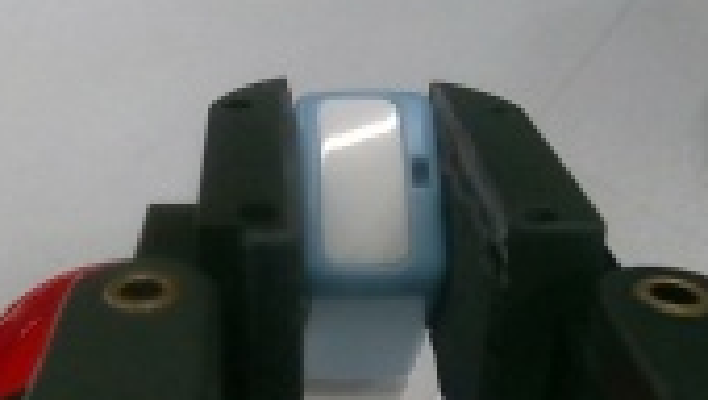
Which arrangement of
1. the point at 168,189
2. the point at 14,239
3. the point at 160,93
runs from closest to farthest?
the point at 14,239
the point at 168,189
the point at 160,93

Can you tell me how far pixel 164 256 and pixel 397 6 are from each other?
0.854 feet

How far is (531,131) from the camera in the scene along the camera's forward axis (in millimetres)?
105

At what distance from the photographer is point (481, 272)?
0.090m

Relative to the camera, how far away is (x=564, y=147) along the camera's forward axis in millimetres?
301

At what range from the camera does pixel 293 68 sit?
0.307m

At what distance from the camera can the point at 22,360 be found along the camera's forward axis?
20.4 centimetres

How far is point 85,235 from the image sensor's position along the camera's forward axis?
0.246 meters

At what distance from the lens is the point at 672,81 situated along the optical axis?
33.3 cm

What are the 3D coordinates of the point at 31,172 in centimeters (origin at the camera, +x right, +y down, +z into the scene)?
(-9.4, -0.8, 25.8)

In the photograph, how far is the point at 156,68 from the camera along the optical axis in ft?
0.971

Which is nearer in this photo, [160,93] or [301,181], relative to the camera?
[301,181]

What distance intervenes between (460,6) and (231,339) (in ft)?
0.905

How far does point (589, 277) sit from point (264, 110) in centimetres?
4.3

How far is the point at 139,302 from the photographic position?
0.077 m

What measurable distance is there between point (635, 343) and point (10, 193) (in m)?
0.215

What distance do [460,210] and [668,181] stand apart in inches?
8.59

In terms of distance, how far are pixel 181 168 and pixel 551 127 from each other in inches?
4.87

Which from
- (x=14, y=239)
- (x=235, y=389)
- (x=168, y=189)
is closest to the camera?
(x=235, y=389)

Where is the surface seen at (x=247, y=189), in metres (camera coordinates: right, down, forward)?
(-0.011, -0.001, 0.091)

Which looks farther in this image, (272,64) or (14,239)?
(272,64)

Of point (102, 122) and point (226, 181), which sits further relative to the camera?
point (102, 122)

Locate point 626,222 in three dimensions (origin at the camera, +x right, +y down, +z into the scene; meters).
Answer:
(0.083, 0.007, 0.282)
